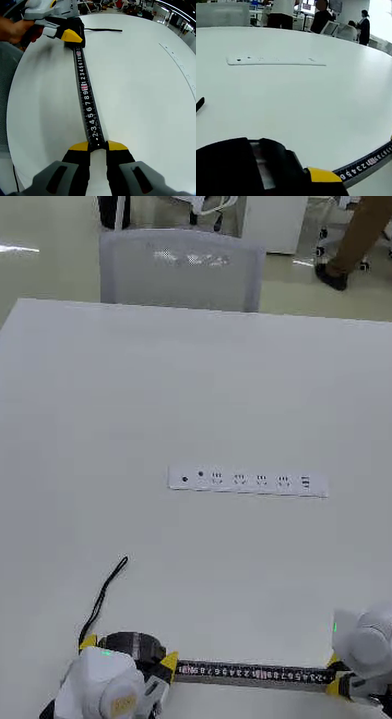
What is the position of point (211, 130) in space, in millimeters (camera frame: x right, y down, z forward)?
(-102, 41, 173)

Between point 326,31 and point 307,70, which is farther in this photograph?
point 326,31

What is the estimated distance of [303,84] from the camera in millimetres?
335

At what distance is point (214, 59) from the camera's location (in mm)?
358

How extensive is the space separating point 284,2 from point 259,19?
1074mm

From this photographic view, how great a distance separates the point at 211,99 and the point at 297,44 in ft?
1.71

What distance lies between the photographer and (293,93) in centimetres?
29.7

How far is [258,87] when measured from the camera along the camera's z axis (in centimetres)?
28.7

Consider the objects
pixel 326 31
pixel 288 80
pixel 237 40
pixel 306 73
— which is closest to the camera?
pixel 288 80

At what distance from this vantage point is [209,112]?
0.20 metres

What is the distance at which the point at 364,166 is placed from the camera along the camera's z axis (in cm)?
18.0

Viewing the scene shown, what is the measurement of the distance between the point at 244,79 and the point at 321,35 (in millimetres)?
987

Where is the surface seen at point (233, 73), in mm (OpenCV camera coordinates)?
(-126, -52, 310)

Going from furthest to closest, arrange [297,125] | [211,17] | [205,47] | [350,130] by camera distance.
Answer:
[211,17] > [205,47] > [350,130] > [297,125]

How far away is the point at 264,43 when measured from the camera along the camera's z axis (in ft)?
1.86

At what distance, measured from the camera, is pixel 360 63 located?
662mm

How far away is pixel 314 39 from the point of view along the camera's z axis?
87.4cm

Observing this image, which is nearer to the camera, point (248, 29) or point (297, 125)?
point (297, 125)

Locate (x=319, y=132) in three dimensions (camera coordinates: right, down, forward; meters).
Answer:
(0.039, 0.049, 0.223)

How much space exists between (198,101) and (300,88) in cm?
19.4

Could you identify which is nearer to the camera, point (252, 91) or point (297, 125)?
point (297, 125)

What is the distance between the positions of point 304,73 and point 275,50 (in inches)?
6.85

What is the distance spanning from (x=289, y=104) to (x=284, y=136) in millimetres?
75
